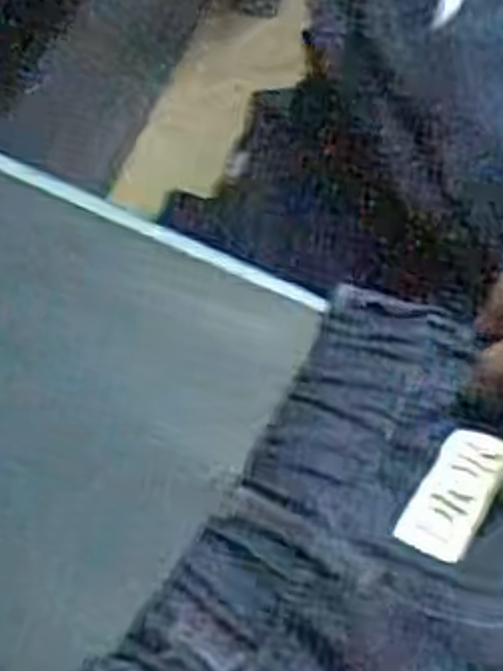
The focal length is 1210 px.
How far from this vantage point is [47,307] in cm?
49.5

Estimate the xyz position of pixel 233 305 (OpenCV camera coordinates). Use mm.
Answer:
(-7, -12, 488)

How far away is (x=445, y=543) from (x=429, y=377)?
2.48 inches

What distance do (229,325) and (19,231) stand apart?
99 millimetres

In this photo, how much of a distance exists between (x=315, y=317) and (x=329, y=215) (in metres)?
0.66

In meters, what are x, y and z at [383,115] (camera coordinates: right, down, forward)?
(0.114, -0.190, 1.033)

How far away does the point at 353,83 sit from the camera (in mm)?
1043

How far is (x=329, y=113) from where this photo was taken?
1.08 m

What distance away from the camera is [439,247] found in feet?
3.53

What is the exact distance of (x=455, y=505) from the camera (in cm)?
43.5

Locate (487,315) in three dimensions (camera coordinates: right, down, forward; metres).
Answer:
(0.089, -0.008, 0.465)

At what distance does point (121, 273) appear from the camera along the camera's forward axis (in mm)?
495

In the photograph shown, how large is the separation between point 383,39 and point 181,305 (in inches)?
22.58

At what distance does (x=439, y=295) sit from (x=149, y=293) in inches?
24.91

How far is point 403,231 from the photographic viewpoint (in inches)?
42.76

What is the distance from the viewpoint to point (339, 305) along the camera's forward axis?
475 mm

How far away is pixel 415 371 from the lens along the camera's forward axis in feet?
1.51
